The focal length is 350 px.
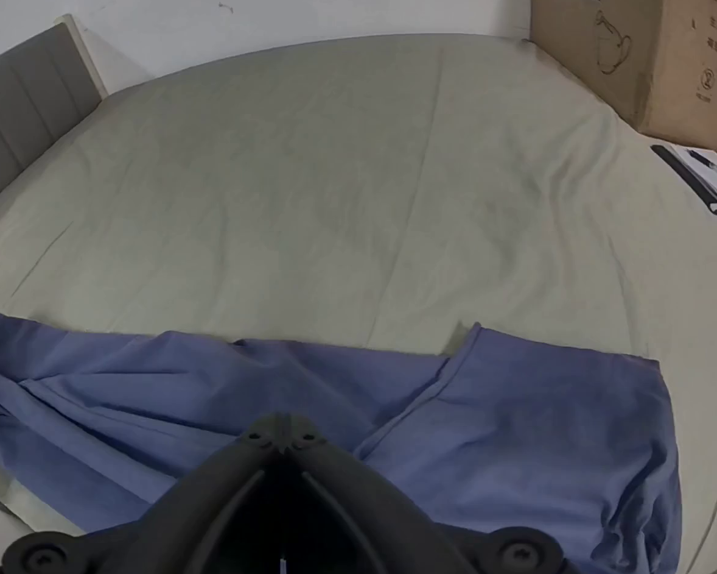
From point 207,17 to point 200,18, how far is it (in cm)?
2.4

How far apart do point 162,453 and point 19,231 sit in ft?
1.834

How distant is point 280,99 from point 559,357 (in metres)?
0.584

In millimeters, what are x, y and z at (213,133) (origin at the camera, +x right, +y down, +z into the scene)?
(-231, -255, 498)

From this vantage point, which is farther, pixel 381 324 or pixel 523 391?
pixel 381 324

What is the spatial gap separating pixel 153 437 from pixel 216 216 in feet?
0.817

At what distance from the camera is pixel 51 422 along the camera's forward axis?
0.180 m

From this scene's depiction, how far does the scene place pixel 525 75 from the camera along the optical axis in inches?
22.97

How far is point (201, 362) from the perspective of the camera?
22.6 centimetres

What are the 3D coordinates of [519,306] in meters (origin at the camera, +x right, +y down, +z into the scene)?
(0.130, 0.016, 0.263)

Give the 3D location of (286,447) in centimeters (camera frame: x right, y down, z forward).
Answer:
(-1.7, 4.3, 8.5)

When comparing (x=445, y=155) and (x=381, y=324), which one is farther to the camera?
(x=445, y=155)

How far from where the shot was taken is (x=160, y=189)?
0.405m

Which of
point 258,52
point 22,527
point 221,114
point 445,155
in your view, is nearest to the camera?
point 22,527

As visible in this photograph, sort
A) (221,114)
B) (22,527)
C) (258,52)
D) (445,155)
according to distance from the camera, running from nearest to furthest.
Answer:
(22,527)
(445,155)
(221,114)
(258,52)

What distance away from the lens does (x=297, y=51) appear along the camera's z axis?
0.793 metres

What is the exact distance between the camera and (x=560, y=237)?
305 mm

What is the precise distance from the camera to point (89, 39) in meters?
0.761

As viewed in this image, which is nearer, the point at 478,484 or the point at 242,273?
the point at 478,484

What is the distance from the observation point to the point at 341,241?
0.317 metres

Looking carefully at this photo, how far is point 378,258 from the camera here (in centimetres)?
30.2

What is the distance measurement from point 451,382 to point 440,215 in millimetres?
174

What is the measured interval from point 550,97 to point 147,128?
0.792 metres
